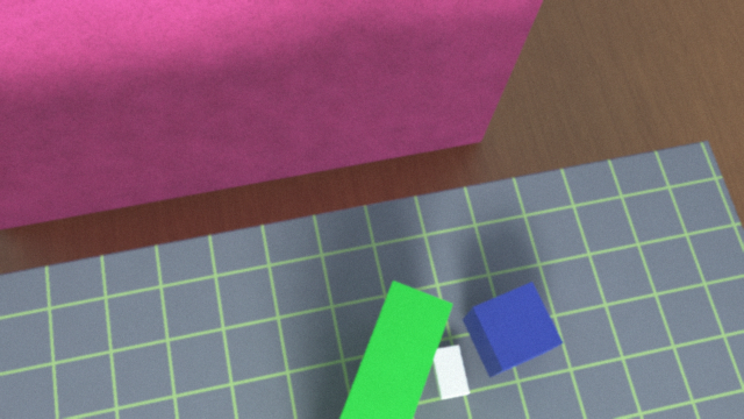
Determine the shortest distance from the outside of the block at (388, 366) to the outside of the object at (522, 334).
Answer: 1.4 in
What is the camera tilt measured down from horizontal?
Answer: 71 degrees
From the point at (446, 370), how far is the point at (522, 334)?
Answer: 2.8 in
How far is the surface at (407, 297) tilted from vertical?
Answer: 90 degrees
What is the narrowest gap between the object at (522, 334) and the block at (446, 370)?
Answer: 0.6 in
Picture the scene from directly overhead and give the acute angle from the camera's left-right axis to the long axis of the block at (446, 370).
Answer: 79 degrees
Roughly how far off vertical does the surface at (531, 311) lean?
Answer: 90 degrees
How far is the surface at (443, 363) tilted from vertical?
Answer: 90 degrees
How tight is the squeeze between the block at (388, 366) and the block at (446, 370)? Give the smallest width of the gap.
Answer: 0.2 in
